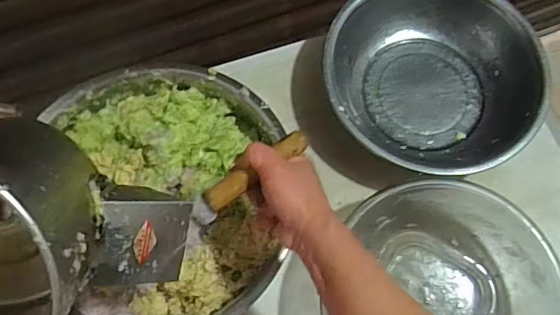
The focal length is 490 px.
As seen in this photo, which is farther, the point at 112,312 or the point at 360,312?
the point at 112,312

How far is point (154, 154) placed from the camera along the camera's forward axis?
70.4 centimetres

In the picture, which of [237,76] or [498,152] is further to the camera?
[237,76]

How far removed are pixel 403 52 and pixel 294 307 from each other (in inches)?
18.31

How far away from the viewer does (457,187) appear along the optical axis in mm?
649

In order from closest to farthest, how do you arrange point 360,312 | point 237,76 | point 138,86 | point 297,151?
point 360,312, point 297,151, point 138,86, point 237,76

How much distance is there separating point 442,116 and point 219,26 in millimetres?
499

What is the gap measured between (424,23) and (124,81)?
50.2 cm

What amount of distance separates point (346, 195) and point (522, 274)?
0.907ft

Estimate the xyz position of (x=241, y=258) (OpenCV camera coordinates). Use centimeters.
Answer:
(-4.7, 12.7, 63.2)

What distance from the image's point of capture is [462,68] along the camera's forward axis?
0.827 meters

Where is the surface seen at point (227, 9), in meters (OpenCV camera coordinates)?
(-0.105, -0.299, 0.987)

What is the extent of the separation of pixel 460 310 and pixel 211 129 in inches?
17.84

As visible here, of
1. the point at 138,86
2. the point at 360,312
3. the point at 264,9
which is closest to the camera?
the point at 360,312

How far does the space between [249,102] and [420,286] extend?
368mm

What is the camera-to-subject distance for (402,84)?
2.724ft

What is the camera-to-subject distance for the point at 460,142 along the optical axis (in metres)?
0.777

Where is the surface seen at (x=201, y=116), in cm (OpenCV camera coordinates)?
(-11.3, -6.0, 72.2)

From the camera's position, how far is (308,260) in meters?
0.479

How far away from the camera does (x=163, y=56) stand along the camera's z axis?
41.11 inches

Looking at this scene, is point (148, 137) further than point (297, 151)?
Yes

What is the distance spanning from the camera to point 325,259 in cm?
45.6

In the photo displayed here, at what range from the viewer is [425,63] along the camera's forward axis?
2.747ft
